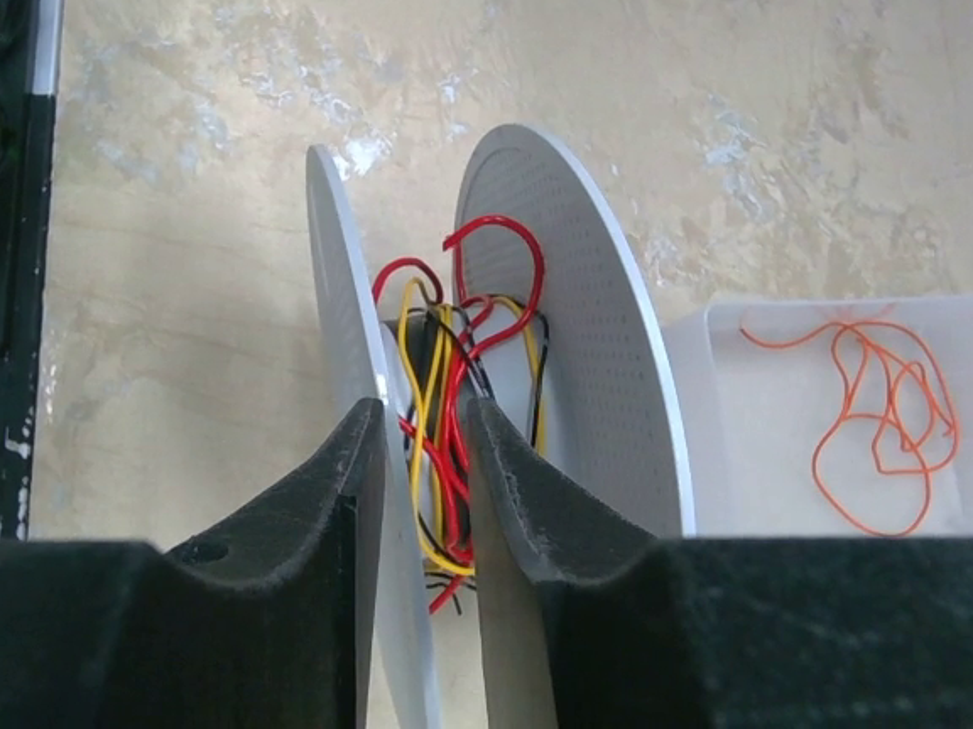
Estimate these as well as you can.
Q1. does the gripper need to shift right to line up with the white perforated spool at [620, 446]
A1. yes

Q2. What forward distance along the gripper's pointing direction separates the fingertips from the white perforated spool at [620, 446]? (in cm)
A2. 1.2

